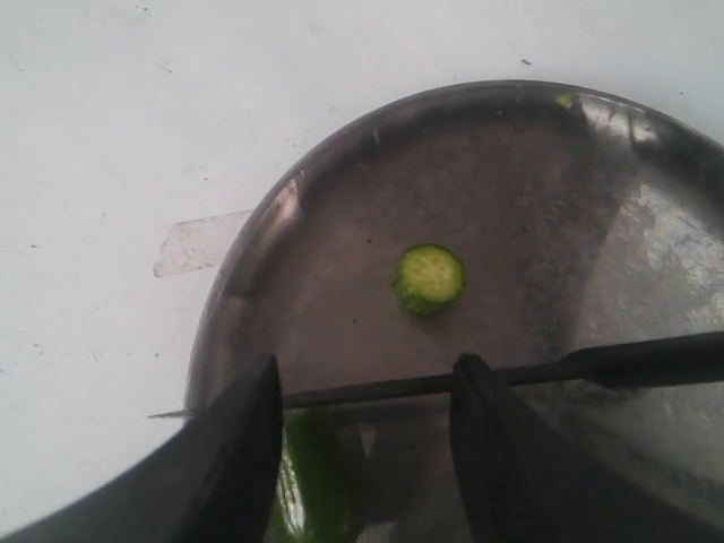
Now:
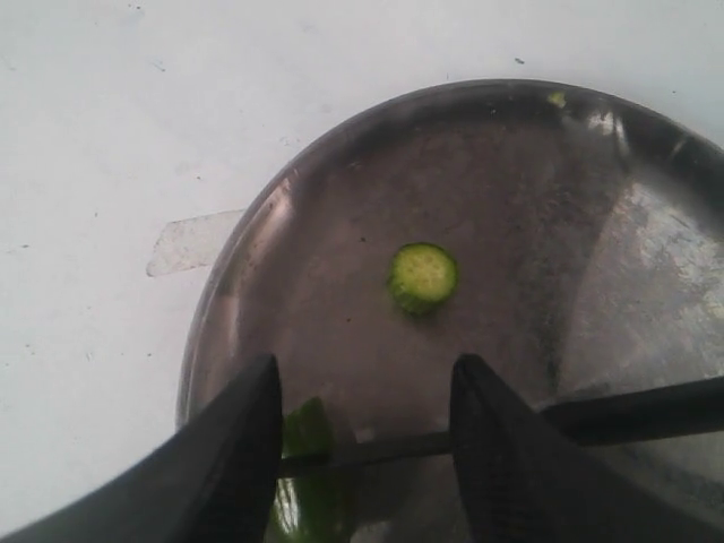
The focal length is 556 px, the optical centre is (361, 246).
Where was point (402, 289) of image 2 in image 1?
[408, 290]
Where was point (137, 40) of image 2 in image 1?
[144, 41]
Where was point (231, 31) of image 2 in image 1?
[238, 32]
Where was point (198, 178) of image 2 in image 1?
[205, 179]
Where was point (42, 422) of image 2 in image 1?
[50, 422]
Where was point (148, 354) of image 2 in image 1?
[155, 355]
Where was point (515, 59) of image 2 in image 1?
[521, 60]
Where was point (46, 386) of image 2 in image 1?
[54, 386]
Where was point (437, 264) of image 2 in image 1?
[443, 265]
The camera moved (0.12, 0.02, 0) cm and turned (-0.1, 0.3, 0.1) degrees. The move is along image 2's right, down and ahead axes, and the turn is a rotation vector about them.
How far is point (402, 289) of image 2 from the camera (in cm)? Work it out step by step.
Same point in image 1: (408, 290)
Lens distortion: small
Corrected for the turn = (408, 290) rotated by (0.1, -0.3, -0.1) degrees = (405, 289)
Shift in x = 405 - 402 = 3 px, too small to triangulate
Depth ≈ 19.9 cm
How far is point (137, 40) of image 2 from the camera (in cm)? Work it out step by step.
Same point in image 1: (144, 41)
Lens distortion: small
Corrected for the turn = (144, 41) rotated by (0.1, -0.3, -0.1) degrees = (140, 40)
Shift in x = 140 - 137 = 3 px, too small to triangulate
Depth ≈ 24.0 cm
